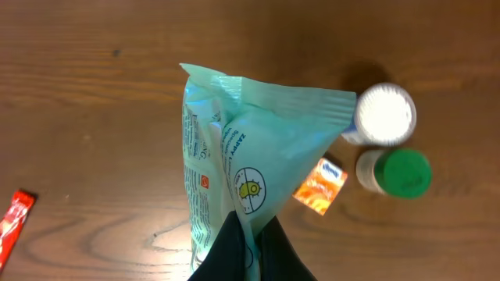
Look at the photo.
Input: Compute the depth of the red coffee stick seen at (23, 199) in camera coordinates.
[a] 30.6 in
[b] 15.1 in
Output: b
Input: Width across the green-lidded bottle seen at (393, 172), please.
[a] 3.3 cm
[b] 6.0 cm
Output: b
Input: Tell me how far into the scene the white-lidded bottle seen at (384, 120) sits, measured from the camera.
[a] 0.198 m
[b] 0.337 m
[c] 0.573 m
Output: b
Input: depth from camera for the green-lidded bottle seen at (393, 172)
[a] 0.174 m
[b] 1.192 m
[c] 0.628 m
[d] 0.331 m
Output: d
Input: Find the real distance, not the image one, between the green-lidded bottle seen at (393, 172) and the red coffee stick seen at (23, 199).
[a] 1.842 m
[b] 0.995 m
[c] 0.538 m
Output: c
